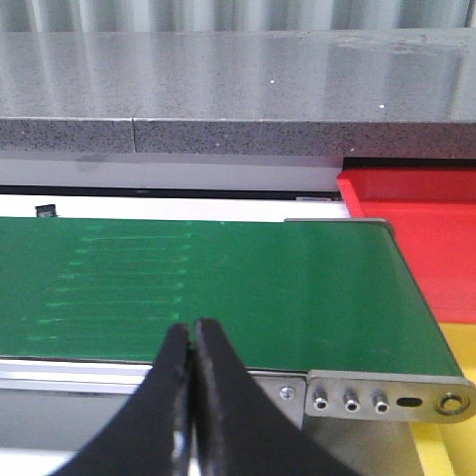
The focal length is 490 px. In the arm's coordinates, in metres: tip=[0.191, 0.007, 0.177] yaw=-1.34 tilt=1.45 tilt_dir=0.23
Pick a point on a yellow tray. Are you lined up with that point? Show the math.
Yellow tray: pixel (471, 436)
Spot straight below the gripper: below the picture
Error right in the picture ≈ 0.147 m
Error up in the picture ≈ 0.105 m
Picture right, in the arm's axes = (cos(yaw), sin(yaw)) = (cos(-1.34), sin(-1.34)) = (0.229, -0.973)
Picture up, in the arm's axes = (-sin(yaw), cos(yaw)) = (0.973, 0.229)
Move = error right * picture right + error up * picture up = 0.147 * (0.229, -0.973) + 0.105 * (0.973, 0.229) = (0.136, -0.119) m
Target = tip + move = (0.191, 0.007) + (0.136, -0.119) = (0.327, -0.112) m
Distance to move = sqrt(0.136^2 + (-0.119)^2) = 0.181 m
Lined up (within 0.02 m)? 0.181 >= 0.02, so no
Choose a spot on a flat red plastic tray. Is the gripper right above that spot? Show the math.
Flat red plastic tray: pixel (431, 239)
Spot straight below the gripper: below the picture
Error right in the picture ≈ 0.215 m
Error up in the picture ≈ 0.318 m
Picture right, in the arm's axes = (cos(yaw), sin(yaw)) = (cos(-1.34), sin(-1.34)) = (0.229, -0.973)
Picture up, in the arm's axes = (-sin(yaw), cos(yaw)) = (0.973, 0.229)
Move = error right * picture right + error up * picture up = 0.215 * (0.229, -0.973) + 0.318 * (0.973, 0.229) = (0.359, -0.136) m
Target = tip + move = (0.191, 0.007) + (0.359, -0.136) = (0.550, -0.129) m
Distance to move = sqrt(0.359^2 + (-0.136)^2) = 0.384 m
Lined up (within 0.02 m)? 0.384 >= 0.02, so no
